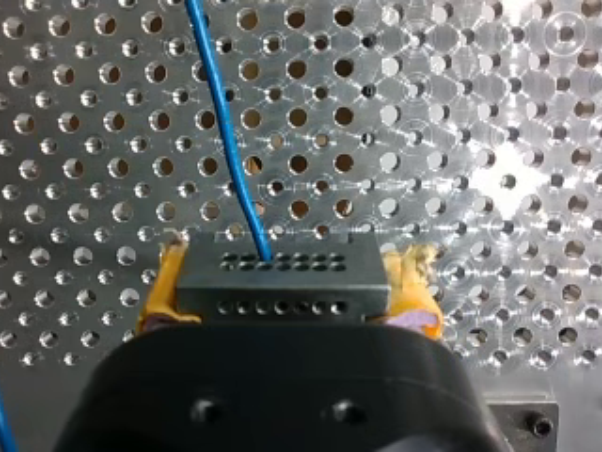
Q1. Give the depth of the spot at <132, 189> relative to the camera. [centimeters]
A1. 25.7cm.

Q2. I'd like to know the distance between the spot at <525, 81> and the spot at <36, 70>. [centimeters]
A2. 21.7cm.

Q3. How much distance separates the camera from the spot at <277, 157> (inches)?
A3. 10.4in.

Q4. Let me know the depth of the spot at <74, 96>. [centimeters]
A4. 25.3cm.

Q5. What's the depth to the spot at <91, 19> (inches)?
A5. 10.2in.

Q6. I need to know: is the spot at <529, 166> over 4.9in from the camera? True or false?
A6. True.

